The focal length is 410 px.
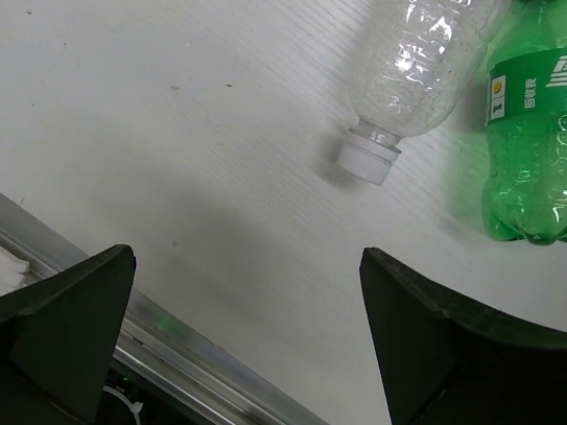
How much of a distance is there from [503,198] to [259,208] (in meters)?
0.145

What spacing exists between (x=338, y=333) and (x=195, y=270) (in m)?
0.111

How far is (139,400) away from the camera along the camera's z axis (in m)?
0.299

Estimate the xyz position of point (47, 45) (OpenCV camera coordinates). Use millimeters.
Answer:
(-154, -109, 257)

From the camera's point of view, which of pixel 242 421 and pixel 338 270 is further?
pixel 242 421

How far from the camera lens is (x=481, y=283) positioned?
286mm

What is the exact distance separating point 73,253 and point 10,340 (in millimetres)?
232

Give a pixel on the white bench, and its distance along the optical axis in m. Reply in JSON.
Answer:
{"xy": [142, 112], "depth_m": 0.265}

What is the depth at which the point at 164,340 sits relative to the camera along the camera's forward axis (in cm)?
31.6

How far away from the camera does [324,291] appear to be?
289 mm

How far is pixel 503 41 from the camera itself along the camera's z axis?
235 mm

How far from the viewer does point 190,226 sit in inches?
11.04

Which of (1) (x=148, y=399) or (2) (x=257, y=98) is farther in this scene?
(1) (x=148, y=399)

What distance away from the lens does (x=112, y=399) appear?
0.281 metres

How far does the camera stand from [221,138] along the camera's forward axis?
268 millimetres

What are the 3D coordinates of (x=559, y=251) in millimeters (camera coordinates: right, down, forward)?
(182, 26, 280)

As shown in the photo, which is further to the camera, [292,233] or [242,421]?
[242,421]

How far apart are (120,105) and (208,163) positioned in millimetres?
69
